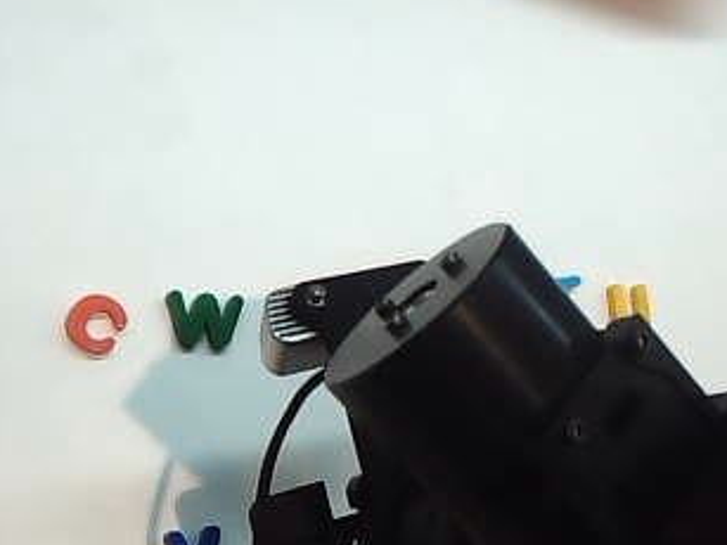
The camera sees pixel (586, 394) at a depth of 238 millimetres.
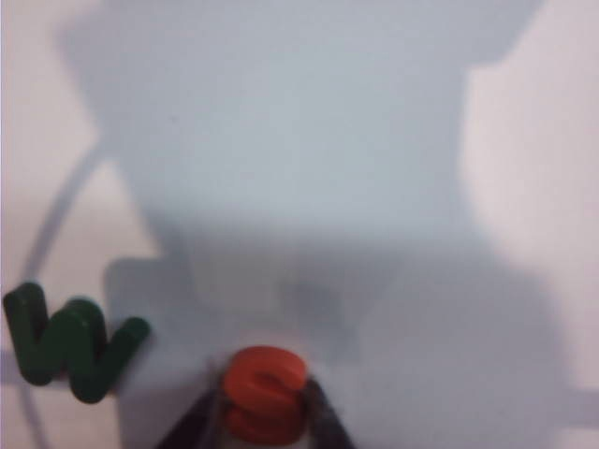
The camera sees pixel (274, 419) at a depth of 95 millimetres.
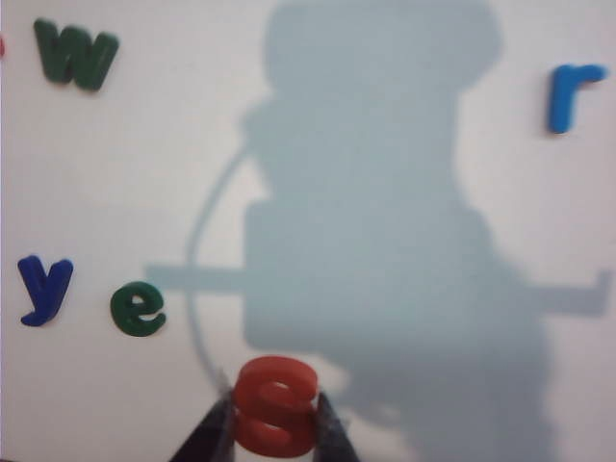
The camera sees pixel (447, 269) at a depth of 175 millimetres.
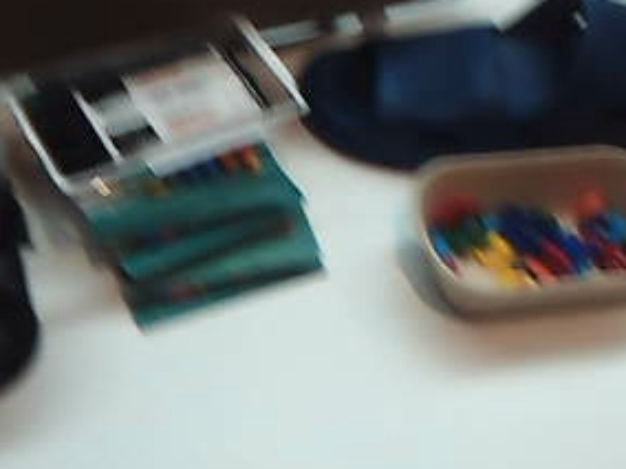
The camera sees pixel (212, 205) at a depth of 649 millimetres.
